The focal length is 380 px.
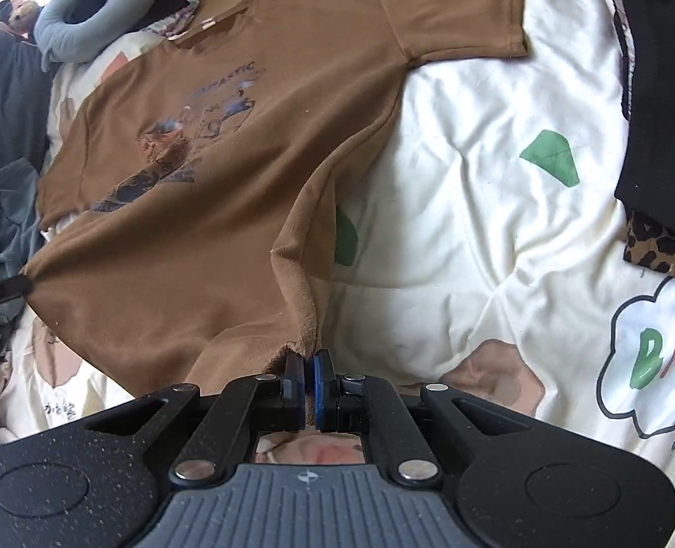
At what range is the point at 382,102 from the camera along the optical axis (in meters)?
0.346

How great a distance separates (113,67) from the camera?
21.80 inches

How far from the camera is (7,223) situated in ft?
1.773

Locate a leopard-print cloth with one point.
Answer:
(666, 251)

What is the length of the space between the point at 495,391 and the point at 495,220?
0.426ft

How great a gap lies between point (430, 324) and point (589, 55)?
0.311 meters

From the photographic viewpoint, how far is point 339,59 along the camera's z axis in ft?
1.239

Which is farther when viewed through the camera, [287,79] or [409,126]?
[287,79]

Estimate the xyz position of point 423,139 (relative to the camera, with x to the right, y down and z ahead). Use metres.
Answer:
(0.079, -0.120, 0.322)

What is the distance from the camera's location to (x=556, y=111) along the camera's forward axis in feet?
0.905

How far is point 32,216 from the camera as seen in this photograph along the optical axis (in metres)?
0.552

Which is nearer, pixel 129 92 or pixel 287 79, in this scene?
pixel 287 79

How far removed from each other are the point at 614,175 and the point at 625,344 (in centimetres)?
13.3

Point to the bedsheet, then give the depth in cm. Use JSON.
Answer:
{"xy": [493, 230], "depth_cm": 27.8}

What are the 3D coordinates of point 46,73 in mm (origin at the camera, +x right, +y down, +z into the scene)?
(-647, -456, 577)

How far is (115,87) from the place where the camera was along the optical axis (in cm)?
54.8

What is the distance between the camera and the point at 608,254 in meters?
0.231

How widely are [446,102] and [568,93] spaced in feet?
0.400
